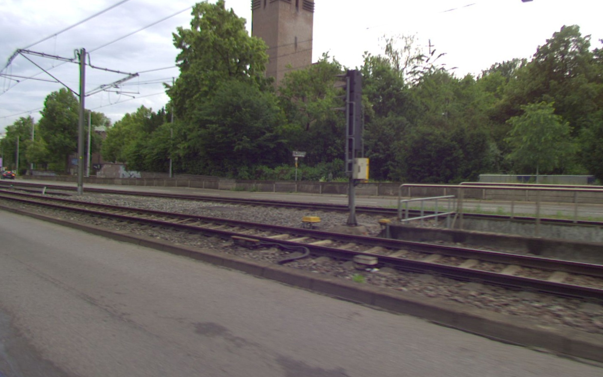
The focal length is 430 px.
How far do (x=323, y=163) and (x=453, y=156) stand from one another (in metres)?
15.0

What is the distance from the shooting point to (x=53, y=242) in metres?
10.4

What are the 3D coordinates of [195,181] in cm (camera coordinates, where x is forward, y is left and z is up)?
(4049, 978, 65)

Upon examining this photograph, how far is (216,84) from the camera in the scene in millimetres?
38234

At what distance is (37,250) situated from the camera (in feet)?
30.1

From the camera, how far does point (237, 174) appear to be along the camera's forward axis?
36.5m

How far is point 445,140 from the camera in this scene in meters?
25.9

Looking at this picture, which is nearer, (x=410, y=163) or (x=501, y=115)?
(x=410, y=163)

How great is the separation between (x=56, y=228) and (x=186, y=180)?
96.2ft

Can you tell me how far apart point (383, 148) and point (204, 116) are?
14772 millimetres

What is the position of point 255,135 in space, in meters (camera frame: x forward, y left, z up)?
(35.33, 3.78, 4.23)

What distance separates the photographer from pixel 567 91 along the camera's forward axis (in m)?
38.4

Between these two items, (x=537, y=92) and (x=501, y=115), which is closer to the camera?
(x=537, y=92)

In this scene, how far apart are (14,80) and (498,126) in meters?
43.2

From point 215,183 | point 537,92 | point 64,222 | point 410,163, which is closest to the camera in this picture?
point 64,222

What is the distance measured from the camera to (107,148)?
76.7 metres

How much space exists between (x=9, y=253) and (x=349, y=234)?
6.90 metres

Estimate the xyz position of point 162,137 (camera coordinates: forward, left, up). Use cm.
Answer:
(4583, 1451, 522)

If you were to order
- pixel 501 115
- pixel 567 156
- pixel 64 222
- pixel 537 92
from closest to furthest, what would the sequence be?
pixel 64 222
pixel 567 156
pixel 537 92
pixel 501 115

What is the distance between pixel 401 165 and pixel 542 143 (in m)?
8.69

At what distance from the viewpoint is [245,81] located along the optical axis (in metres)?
39.4

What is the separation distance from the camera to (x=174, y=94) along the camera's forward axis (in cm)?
3946

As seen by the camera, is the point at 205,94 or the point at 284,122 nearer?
the point at 284,122
